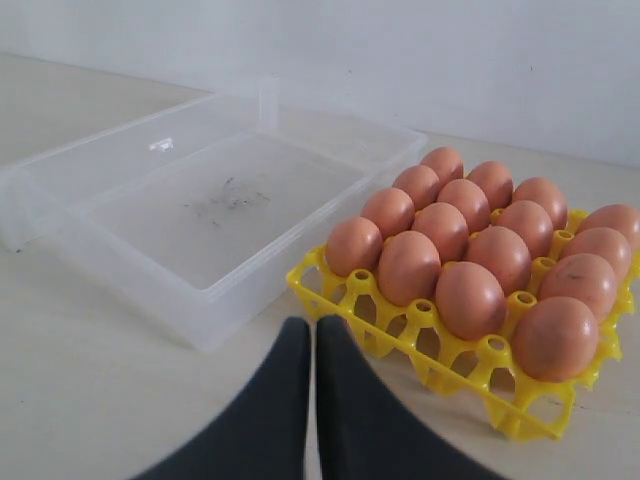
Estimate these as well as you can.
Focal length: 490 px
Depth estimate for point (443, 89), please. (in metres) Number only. 0.636
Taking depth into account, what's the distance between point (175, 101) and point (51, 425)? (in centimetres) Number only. 52.8
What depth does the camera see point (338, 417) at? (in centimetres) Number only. 7.6
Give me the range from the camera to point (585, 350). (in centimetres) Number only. 28.0
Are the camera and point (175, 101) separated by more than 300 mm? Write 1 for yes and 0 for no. 1
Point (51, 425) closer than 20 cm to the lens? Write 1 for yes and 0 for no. 0
